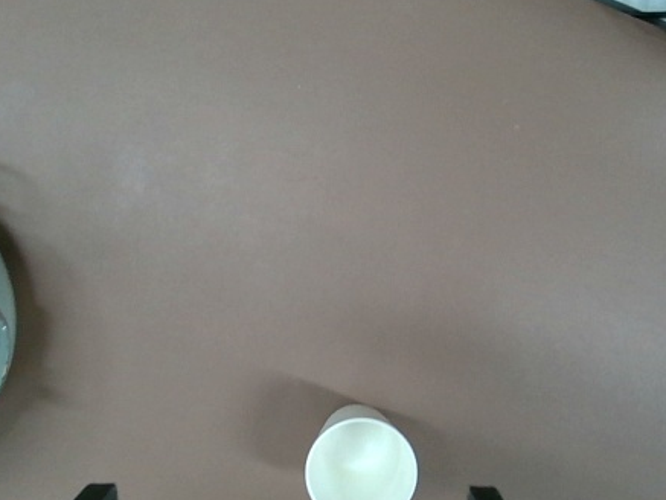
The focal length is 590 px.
Prompt: please estimate depth for the spot at x=457, y=80
(a) 26.9 centimetres (b) 48.0 centimetres
Response: b

Prompt: I'd like the distance from the camera to the spot at x=534, y=490.
(a) 105.0 centimetres (b) 47.9 centimetres
Response: b

Prompt: How far is the spot at x=46, y=133 from where the picture was taken?
(a) 47.5 centimetres (b) 25.7 centimetres
Response: a

